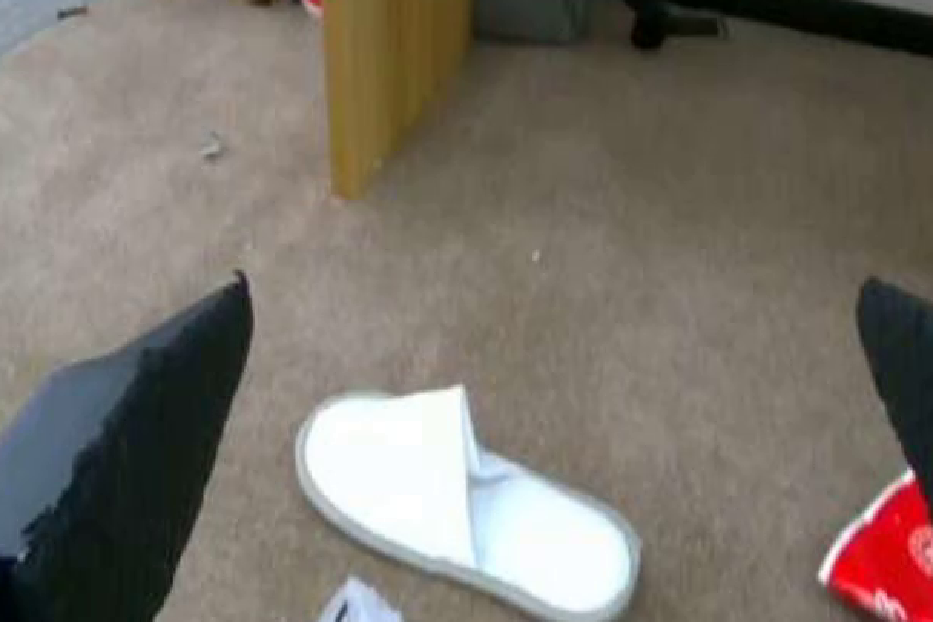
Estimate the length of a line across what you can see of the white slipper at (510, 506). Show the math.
Real size ≈ 26.7 cm
Edge pixels: (305, 422), (638, 559)
Apparent size = √((638 - 305)² + (559 - 422)²) = 360 px
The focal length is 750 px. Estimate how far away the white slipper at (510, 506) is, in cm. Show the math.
Distance from the camera = focal length · real size / apparent size = 750 · 26.7 / 360 = 55.6 cm
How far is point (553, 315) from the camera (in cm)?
72.0
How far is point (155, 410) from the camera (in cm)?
9.2
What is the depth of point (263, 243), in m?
0.771
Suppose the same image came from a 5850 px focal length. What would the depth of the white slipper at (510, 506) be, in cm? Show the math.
Distance from the camera = focal length · real size / apparent size = 5850 · 26.7 / 360 = 433.9 cm
